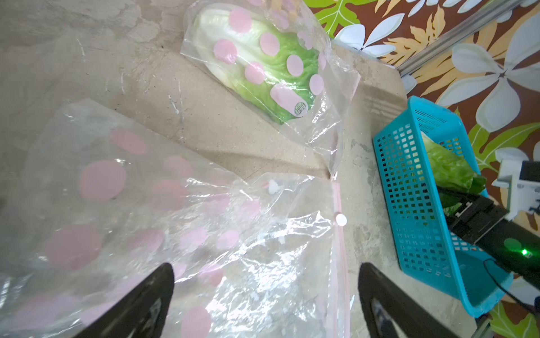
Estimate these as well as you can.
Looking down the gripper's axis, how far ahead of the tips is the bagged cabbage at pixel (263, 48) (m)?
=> 0.207 meters
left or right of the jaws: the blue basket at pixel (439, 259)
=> right
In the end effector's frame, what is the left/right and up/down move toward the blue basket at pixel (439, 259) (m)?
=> right by 0.279 meters, down by 0.177 meters
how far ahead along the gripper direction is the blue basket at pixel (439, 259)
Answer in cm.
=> 14.8 centimeters
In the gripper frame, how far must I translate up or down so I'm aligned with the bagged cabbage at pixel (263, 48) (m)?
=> up by 0.105 meters
